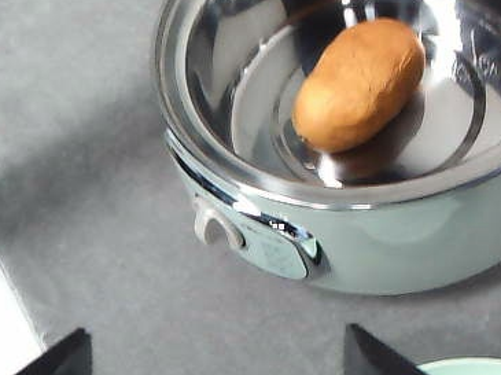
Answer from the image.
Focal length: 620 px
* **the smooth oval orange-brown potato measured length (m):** 0.09
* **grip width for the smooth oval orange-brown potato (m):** 0.06
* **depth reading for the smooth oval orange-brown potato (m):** 0.35
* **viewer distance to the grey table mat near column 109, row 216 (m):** 0.48
